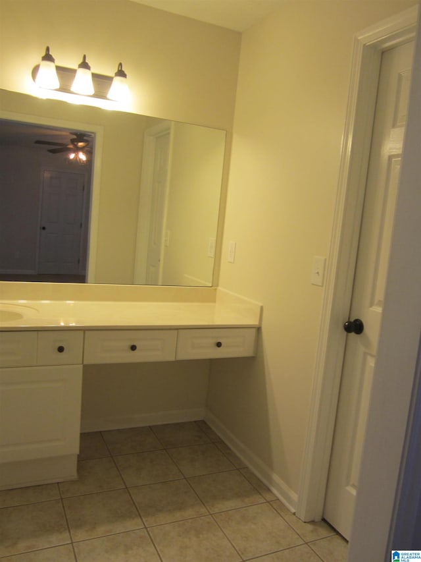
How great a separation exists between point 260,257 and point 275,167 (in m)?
0.48

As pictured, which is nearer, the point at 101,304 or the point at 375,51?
the point at 375,51

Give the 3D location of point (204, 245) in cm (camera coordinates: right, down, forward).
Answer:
(-3, -22, 290)

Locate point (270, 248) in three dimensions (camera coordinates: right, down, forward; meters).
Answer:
(0.31, -0.17, 2.42)

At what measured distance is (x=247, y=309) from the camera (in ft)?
8.55

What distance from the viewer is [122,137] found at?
2613mm

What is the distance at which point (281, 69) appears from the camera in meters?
2.36

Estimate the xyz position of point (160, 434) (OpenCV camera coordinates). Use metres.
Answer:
(-0.31, 0.94, 2.84)

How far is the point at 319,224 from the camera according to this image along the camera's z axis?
2.06 meters

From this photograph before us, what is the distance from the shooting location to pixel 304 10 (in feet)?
7.16

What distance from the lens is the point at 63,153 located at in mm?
2479

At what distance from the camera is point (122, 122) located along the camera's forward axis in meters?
2.59

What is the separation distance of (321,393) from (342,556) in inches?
25.5

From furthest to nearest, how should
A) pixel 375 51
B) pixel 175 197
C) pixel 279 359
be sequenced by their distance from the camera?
pixel 175 197 → pixel 279 359 → pixel 375 51

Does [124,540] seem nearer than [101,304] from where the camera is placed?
Yes

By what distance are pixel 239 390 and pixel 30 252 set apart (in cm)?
140

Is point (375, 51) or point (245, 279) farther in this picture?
point (245, 279)

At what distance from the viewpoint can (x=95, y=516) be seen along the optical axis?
6.64 ft

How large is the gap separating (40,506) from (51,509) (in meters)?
0.06

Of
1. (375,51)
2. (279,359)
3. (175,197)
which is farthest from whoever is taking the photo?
(175,197)

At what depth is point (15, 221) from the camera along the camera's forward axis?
7.95 feet

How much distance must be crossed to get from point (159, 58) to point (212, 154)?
0.61 meters

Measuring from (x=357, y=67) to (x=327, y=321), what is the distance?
1038 millimetres
